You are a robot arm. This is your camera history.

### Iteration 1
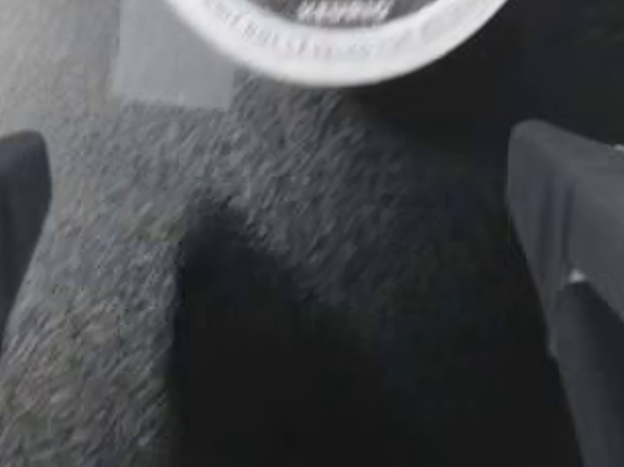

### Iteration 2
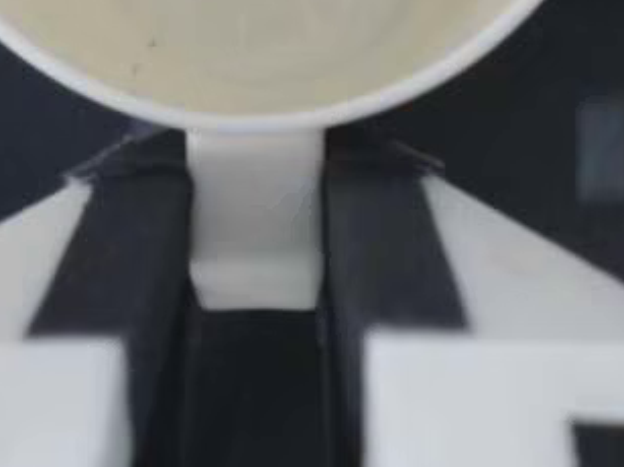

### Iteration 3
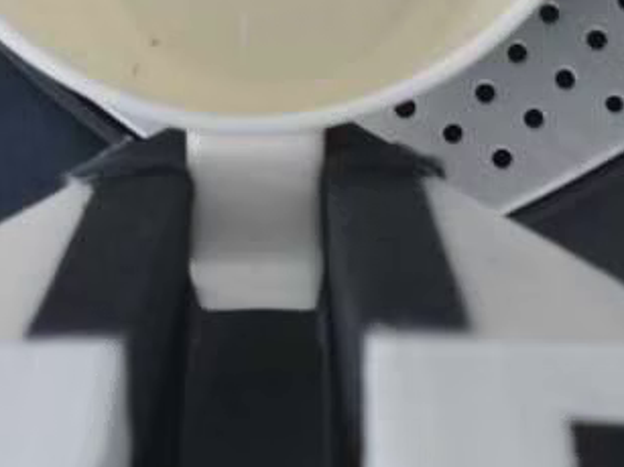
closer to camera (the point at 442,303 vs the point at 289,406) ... point at 442,303
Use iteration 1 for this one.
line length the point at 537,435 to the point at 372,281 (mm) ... 31
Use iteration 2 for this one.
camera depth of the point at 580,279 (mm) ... 82
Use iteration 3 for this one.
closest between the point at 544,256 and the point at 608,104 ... point at 544,256
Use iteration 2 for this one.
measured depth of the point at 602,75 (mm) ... 262
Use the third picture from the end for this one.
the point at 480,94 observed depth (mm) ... 186
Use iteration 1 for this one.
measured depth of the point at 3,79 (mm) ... 190
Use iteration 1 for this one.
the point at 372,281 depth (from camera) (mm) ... 187
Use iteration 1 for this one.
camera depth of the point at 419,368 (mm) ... 186
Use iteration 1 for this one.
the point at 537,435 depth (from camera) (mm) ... 185
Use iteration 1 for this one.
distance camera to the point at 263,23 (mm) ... 150
